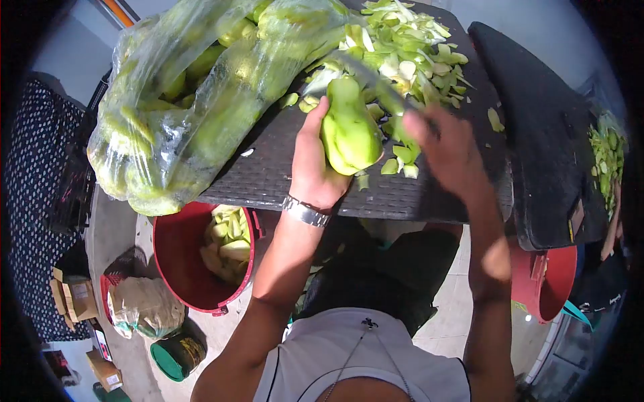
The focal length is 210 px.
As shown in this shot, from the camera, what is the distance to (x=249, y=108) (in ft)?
0.980

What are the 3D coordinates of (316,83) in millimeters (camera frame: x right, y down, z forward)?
(-9, -238, 375)

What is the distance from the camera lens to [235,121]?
0.969 ft

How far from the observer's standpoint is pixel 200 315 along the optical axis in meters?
0.950

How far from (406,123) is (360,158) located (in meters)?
0.069

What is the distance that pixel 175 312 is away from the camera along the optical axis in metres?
0.841

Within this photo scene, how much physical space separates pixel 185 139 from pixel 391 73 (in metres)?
0.383

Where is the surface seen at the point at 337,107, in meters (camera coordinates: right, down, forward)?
(0.021, -0.117, 0.246)

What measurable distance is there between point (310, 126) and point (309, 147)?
0.084 ft

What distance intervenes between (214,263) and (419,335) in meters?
1.087

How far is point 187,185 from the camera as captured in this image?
0.281 metres

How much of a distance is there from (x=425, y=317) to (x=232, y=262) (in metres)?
0.751

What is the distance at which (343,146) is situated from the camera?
23.8 cm

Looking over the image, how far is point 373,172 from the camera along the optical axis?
0.344m

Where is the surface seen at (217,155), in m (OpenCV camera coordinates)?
(-0.167, -0.072, 0.302)

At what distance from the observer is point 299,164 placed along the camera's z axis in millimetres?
246

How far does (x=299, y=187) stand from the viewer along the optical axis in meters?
0.252
